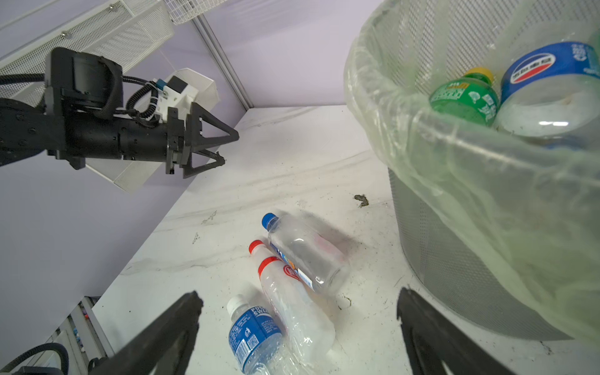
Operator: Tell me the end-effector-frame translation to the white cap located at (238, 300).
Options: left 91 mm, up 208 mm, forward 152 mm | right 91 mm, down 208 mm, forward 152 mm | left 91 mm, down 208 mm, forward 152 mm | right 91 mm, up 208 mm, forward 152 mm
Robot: left 91 mm, down 208 mm, forward 152 mm
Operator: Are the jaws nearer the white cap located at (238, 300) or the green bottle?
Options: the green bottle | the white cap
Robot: the green bottle
